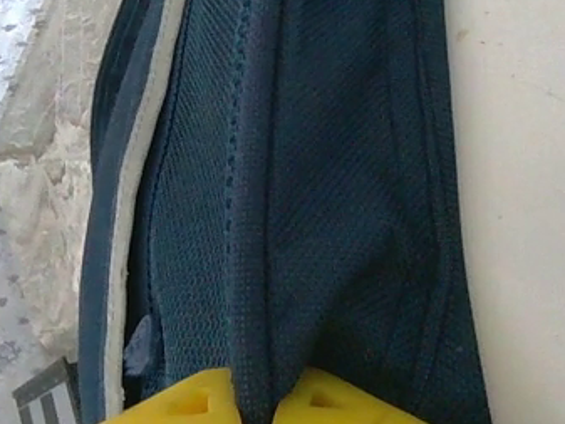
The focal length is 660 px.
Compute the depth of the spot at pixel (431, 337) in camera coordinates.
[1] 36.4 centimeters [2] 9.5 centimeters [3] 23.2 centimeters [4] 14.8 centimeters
[2]
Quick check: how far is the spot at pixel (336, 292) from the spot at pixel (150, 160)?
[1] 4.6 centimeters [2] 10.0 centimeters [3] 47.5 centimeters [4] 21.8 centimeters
[1]
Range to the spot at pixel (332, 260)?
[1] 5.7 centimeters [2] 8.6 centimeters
[2]
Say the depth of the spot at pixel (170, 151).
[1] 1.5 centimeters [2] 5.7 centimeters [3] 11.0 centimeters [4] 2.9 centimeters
[3]
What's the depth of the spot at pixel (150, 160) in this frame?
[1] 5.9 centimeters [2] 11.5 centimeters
[2]
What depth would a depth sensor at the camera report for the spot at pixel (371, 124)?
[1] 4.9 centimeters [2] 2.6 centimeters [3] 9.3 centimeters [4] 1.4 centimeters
[3]
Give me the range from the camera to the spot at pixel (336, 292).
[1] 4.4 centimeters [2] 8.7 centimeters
[2]
